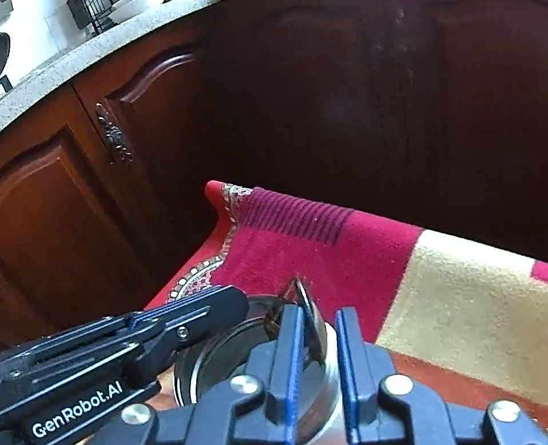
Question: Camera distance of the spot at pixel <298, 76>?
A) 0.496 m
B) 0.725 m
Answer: B) 0.725 m

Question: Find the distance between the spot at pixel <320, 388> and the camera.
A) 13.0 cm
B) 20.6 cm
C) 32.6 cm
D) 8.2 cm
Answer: A) 13.0 cm

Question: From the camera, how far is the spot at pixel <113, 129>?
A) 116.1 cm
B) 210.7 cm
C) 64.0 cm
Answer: C) 64.0 cm

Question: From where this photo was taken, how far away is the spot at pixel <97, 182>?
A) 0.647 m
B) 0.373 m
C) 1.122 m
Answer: A) 0.647 m

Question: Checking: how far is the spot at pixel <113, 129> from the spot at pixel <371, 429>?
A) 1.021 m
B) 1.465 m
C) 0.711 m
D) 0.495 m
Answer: C) 0.711 m

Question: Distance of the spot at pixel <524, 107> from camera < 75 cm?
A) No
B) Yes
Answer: B) Yes

